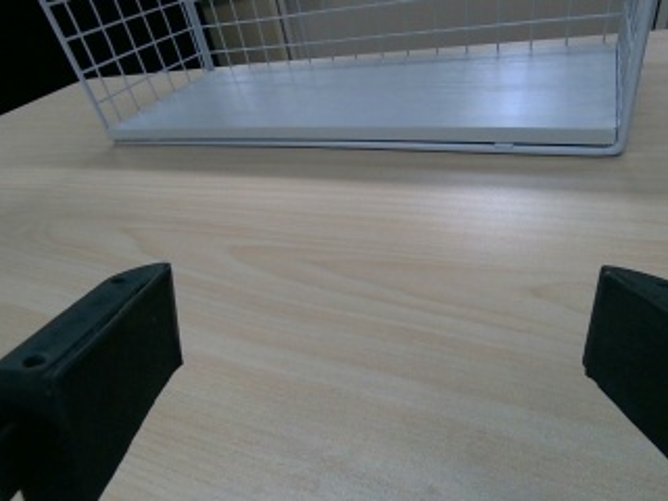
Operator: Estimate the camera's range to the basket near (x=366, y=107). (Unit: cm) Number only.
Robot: 34.1
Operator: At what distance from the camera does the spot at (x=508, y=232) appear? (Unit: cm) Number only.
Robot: 20.4
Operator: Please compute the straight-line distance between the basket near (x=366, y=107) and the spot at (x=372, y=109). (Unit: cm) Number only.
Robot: 0.8
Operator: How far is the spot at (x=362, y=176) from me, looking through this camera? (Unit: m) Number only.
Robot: 0.273
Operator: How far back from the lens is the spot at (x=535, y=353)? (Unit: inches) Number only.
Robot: 6.0
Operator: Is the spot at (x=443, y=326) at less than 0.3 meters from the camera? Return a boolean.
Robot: True
